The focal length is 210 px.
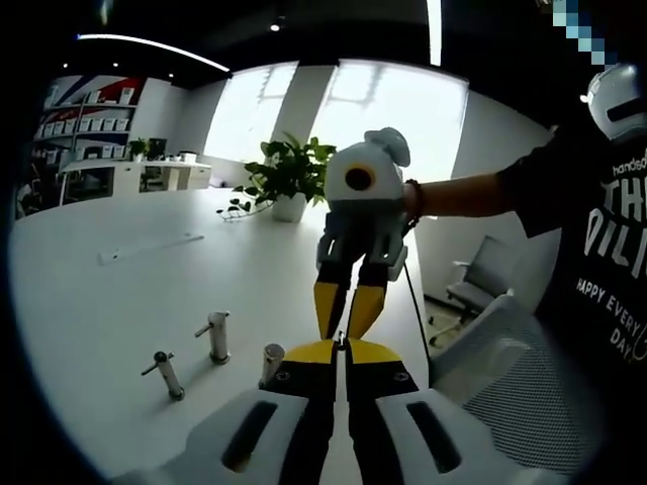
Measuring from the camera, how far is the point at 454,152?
2.04m

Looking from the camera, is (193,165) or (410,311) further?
(193,165)

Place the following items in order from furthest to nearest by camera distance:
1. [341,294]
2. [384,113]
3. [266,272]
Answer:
[384,113] → [266,272] → [341,294]

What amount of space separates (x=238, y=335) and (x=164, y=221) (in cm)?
48.3

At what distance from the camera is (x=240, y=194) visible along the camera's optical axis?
1.11 meters

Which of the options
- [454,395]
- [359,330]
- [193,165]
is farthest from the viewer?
[193,165]

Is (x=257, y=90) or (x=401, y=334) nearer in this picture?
(x=401, y=334)

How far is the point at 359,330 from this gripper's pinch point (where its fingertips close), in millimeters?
29

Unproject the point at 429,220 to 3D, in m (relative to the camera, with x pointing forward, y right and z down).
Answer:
(2.264, 1.050, -0.291)

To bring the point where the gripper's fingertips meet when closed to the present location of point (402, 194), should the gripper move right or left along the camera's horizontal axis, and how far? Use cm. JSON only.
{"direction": "right", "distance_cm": 5.8}

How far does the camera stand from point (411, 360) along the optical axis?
0.955 feet

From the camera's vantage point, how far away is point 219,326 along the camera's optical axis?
18.0cm

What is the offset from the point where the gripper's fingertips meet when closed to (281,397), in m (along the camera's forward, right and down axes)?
(-0.057, -0.022, -0.007)

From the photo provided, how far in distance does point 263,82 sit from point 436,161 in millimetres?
3196

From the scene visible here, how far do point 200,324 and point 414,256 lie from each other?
2.879 feet

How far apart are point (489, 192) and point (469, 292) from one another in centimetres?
162.8

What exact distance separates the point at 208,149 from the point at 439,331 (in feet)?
15.52

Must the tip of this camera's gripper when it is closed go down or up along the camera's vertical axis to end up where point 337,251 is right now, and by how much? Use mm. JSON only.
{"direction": "up", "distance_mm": 54}

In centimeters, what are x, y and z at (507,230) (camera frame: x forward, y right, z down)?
(189.8, 198.8, -18.0)

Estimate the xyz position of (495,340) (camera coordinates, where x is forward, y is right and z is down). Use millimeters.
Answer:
(223, 229, 135)

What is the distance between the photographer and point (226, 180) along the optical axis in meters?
3.32

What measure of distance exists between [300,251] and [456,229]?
215.0cm

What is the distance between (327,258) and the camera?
0.19 meters

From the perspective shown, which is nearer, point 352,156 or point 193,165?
point 352,156

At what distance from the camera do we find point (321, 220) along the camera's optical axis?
1.05m

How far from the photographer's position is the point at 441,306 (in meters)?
2.24

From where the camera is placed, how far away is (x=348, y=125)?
94.47 inches
